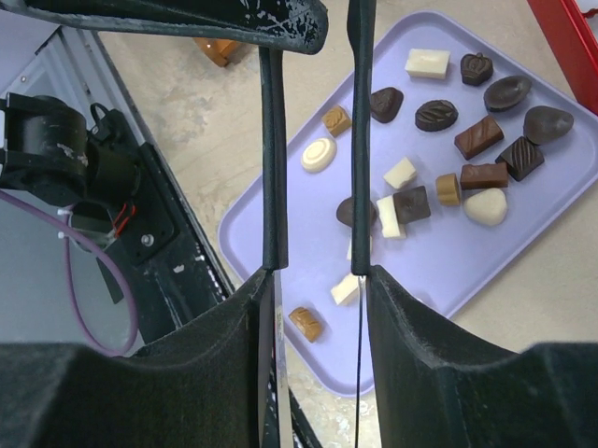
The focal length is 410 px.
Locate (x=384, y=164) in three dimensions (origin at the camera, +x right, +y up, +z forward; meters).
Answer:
(0.078, 0.054, 0.367)

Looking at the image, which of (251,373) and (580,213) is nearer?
(251,373)

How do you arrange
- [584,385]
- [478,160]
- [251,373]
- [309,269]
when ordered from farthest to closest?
[309,269] → [478,160] → [251,373] → [584,385]

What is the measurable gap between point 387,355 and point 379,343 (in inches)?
0.47

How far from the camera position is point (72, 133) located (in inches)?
15.19

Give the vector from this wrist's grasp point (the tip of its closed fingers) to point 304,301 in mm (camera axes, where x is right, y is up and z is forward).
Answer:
(-3, -55, 230)

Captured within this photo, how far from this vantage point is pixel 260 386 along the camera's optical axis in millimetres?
103

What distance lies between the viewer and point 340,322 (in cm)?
36.1

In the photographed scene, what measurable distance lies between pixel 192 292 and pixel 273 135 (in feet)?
1.09

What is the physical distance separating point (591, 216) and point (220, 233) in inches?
12.94

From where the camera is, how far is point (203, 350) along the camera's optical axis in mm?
73

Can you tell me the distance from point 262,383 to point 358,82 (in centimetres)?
10.8

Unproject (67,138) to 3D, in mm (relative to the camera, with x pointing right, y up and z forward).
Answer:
(-208, 77, 379)

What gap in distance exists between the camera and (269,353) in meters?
0.12

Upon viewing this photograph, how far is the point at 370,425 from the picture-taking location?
338 mm

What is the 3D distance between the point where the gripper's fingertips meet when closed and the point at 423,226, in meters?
0.22

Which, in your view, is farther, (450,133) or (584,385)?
(450,133)

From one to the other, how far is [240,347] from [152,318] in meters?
0.40

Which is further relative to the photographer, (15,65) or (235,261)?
(15,65)

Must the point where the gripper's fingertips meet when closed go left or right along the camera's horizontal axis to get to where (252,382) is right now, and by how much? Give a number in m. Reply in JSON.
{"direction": "left", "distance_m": 0.019}

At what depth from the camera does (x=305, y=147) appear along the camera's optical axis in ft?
1.33

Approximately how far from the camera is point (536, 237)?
305 mm

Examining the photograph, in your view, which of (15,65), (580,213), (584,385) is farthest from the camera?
(15,65)

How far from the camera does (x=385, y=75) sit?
1.247 feet

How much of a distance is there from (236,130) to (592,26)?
0.34m

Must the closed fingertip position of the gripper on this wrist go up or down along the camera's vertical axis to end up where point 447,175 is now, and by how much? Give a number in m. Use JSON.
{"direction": "up", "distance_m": 0.057}

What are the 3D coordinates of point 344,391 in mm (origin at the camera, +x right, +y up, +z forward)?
(40, -146, 348)
